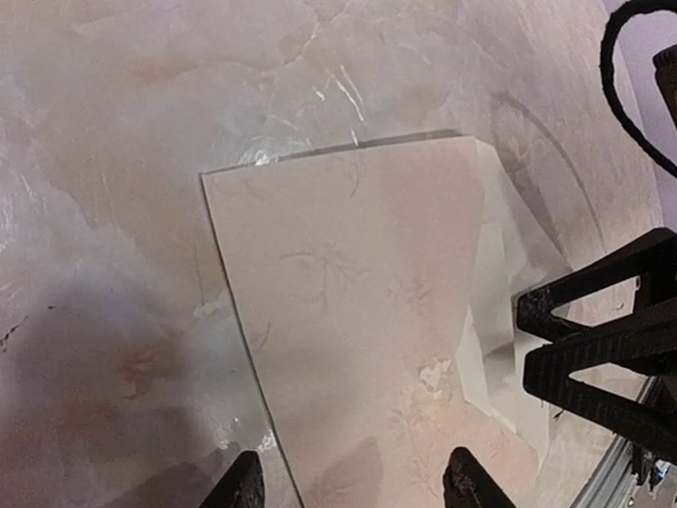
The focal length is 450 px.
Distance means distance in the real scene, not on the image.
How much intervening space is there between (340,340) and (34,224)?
89mm

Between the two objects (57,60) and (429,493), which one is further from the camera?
(429,493)

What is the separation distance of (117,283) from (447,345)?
116 millimetres

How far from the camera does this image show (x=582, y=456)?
9.46 inches

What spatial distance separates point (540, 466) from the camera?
0.203 meters

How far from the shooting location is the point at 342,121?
0.463 feet

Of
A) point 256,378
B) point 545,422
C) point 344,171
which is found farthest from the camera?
point 545,422

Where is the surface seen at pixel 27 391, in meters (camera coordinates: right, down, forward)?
(-0.067, 0.030, 0.078)

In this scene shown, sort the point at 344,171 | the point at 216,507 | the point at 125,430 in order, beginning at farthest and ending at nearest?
1. the point at 344,171
2. the point at 125,430
3. the point at 216,507

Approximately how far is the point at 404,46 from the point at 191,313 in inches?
5.15

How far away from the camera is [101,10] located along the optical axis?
94 millimetres

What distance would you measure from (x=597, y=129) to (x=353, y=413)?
0.308m

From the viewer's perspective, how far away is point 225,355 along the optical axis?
109 mm

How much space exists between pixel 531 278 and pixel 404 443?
110 mm

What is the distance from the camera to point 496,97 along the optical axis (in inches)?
8.16

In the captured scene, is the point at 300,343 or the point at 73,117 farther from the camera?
the point at 300,343

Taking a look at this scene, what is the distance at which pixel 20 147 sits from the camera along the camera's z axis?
0.082 metres

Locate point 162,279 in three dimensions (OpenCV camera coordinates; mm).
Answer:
(-42, 6, 101)

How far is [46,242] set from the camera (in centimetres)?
8.5

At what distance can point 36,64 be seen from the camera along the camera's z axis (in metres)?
0.084

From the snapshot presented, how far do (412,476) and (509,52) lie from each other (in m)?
0.220

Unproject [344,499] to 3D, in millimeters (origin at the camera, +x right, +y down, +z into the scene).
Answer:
(1, 76, 126)

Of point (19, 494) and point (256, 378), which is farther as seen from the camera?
point (256, 378)
